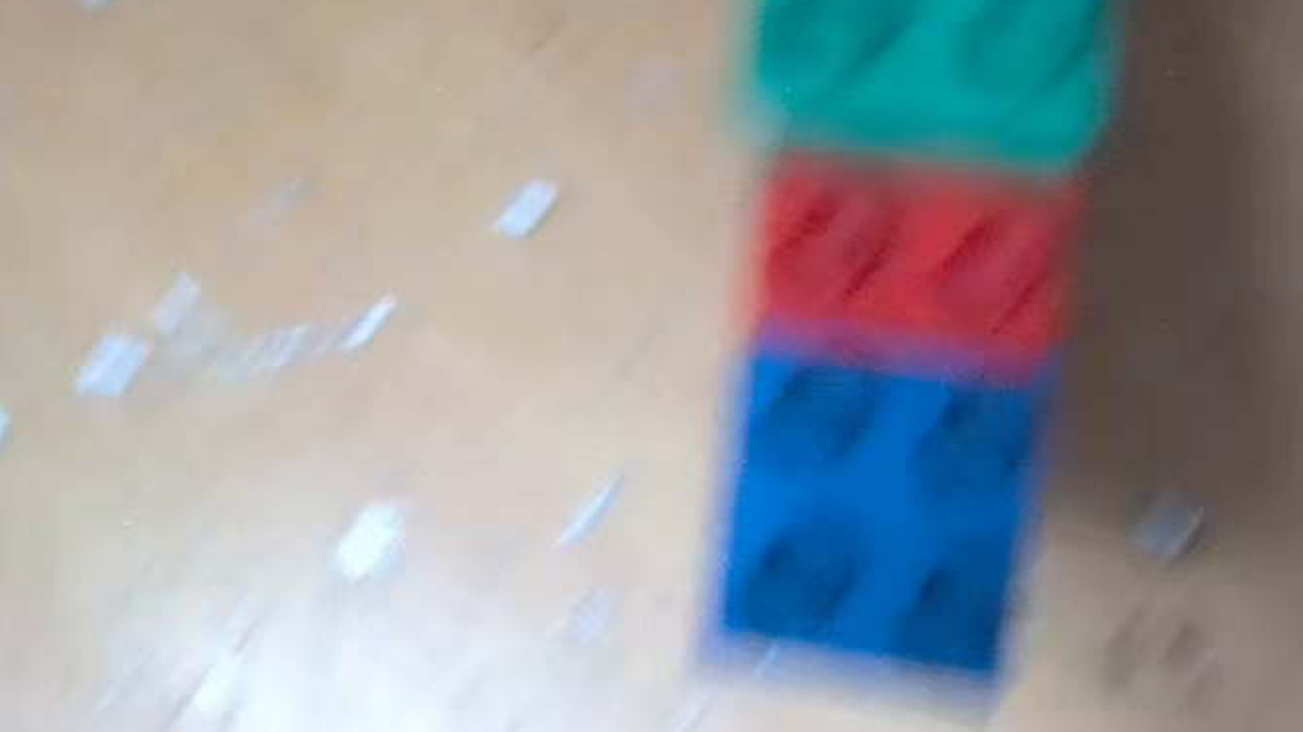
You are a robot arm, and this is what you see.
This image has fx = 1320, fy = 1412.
Is the gripper opening of 1 cm wide enough to fit around the blue brick at pixel column 887, row 464? Yes or no?
No

which way should the blue brick at pixel column 887, row 464 move sideways to be horizontally centered in the image? one word please.
Left

